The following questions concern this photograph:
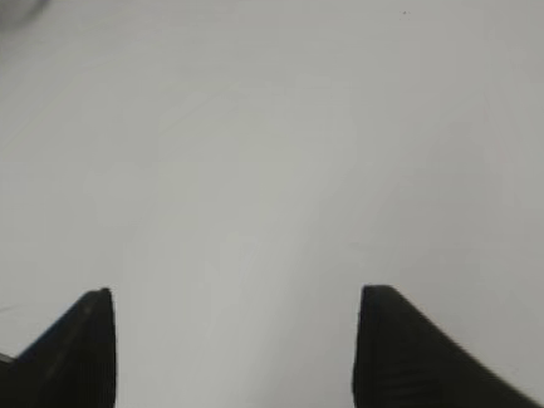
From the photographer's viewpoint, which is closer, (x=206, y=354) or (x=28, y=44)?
(x=206, y=354)

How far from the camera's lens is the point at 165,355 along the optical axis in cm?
34.5

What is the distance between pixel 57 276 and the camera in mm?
372

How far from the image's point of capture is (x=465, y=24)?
50.4 cm

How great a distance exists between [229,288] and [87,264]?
0.090 m

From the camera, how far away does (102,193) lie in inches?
16.03

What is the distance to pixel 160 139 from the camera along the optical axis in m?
0.434

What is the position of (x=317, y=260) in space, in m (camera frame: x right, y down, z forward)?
(0.028, 0.035, 0.379)

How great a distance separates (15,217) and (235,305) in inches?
6.22

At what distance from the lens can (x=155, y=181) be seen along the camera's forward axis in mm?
413

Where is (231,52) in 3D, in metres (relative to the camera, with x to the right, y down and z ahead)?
(-0.032, -0.120, 0.486)

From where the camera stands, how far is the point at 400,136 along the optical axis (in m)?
0.436

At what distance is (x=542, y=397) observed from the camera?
0.332 metres

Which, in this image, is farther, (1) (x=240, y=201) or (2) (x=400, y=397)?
(1) (x=240, y=201)

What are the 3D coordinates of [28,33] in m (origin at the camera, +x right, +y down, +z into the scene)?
(-0.199, -0.140, 0.497)

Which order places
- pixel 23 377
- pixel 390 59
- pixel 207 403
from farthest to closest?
pixel 390 59
pixel 207 403
pixel 23 377

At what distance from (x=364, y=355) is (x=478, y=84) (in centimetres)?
39.2

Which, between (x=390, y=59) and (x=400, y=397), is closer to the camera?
(x=400, y=397)

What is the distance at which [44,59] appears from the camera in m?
0.480

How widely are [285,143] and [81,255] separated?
15.8 centimetres

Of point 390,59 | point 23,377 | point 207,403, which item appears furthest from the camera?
point 390,59

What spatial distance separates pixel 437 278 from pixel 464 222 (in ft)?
0.147

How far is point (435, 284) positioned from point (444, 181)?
0.255ft
